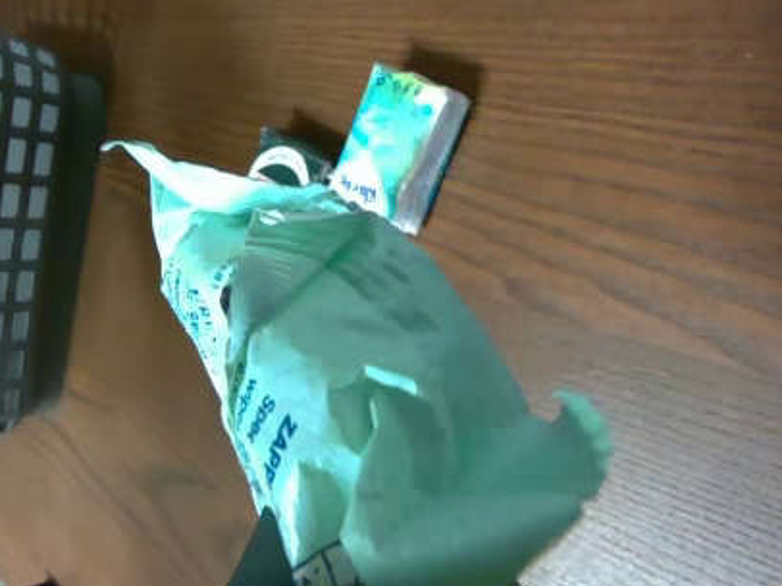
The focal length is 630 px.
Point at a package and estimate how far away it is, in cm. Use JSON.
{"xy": [411, 114], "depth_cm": 30.0}
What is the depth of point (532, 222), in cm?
29.3
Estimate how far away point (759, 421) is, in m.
0.234
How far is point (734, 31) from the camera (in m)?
0.240
